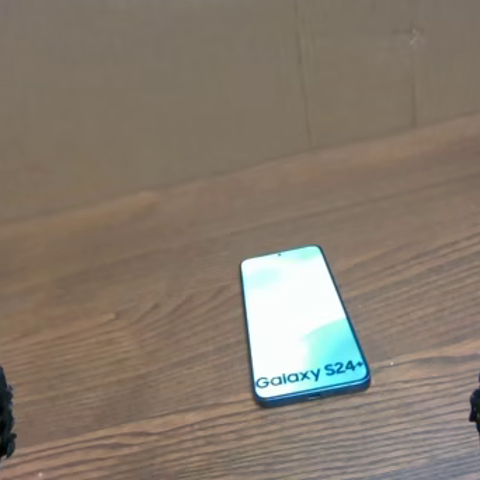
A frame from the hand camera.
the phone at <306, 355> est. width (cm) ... 7.5
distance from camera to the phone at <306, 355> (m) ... 0.309
